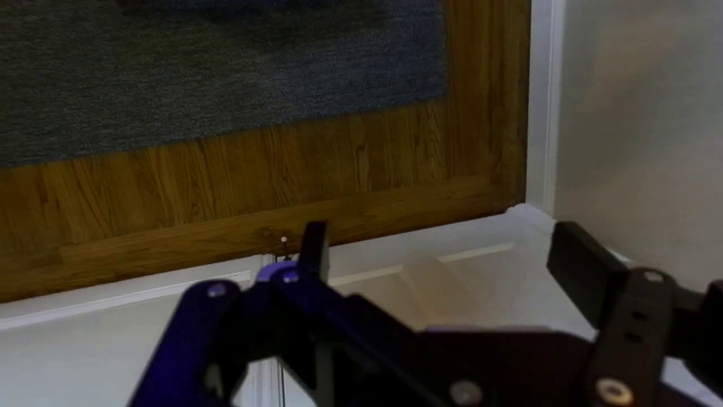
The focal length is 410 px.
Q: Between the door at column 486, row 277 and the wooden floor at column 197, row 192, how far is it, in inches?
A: 33.9 in.
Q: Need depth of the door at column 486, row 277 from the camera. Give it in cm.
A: 110.6 cm.
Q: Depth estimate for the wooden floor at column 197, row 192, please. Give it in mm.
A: 1233 mm.
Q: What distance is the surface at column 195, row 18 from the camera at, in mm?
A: 1083 mm.
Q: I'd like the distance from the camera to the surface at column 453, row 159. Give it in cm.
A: 140.3 cm.
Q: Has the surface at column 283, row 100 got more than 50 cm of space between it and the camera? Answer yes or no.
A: Yes.
